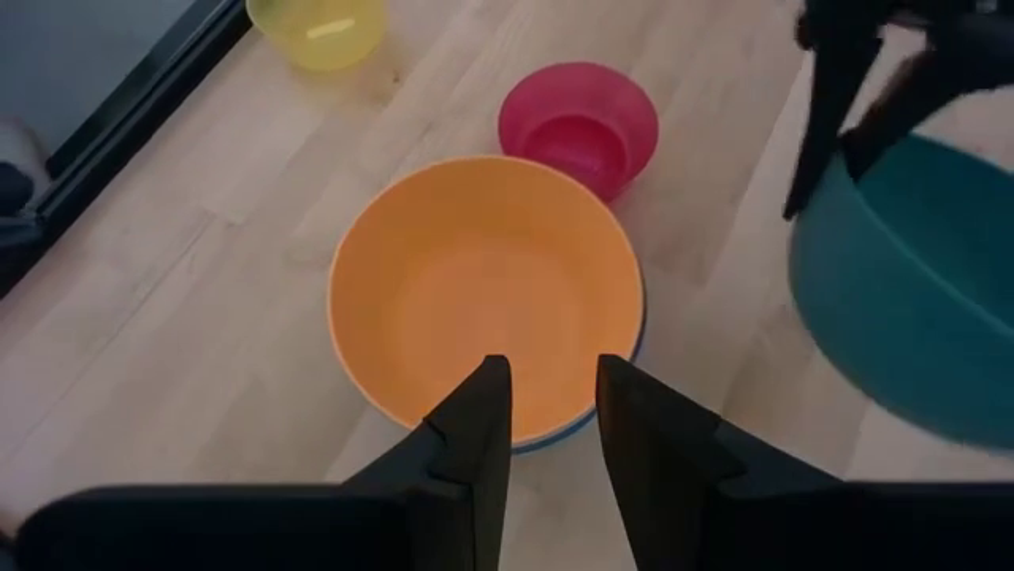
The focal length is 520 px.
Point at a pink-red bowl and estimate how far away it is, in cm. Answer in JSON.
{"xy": [579, 118], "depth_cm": 43.7}
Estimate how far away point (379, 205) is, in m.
0.293
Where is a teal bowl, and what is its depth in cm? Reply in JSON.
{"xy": [895, 318], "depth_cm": 17.4}
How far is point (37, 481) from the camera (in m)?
0.351
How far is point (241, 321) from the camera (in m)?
0.387
